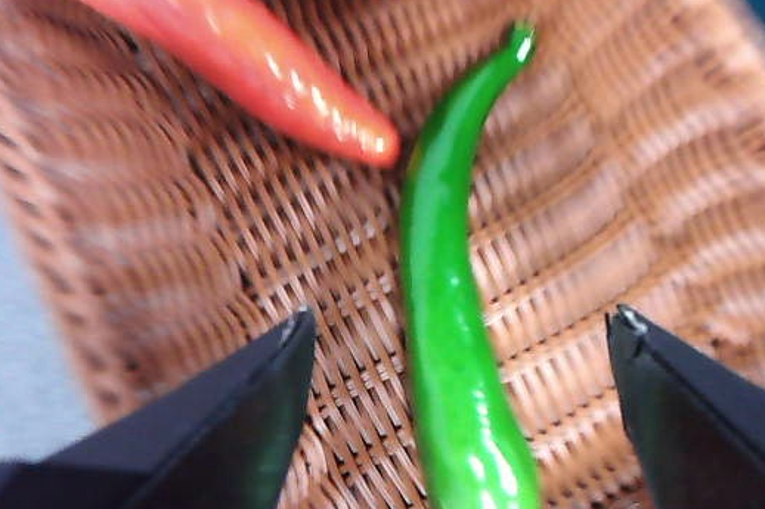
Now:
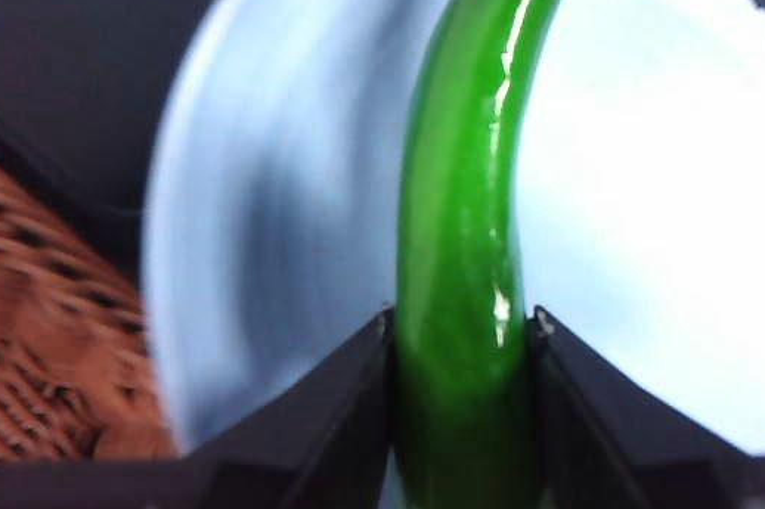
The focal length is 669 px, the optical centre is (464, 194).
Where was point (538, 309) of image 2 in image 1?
moved
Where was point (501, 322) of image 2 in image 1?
moved
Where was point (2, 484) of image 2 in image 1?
on the gripper
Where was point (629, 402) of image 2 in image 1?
on the gripper
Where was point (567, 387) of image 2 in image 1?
on the gripper
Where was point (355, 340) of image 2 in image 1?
on the gripper
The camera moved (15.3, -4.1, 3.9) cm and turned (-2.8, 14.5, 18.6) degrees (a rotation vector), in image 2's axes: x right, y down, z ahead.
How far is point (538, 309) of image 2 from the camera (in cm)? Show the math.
Match in image 1: it moved, so can't triangulate
Depth: about 12.2 cm
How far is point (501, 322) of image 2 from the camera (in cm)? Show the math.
Match in image 1: it moved, so can't triangulate
Depth: about 11.3 cm
